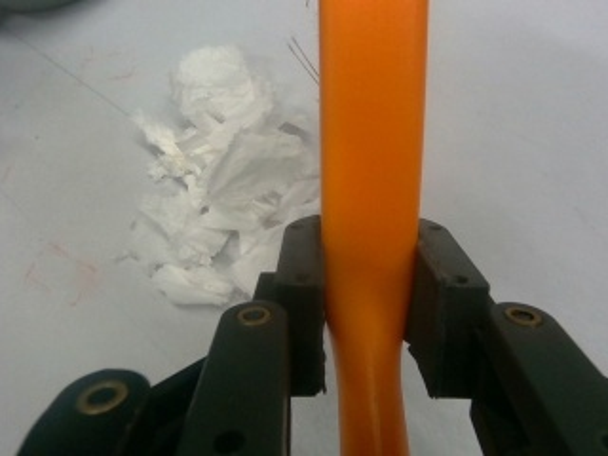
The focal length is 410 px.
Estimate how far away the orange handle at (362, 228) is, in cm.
8.6
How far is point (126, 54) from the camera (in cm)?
29.6
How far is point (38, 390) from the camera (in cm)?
22.1
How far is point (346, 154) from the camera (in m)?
0.084
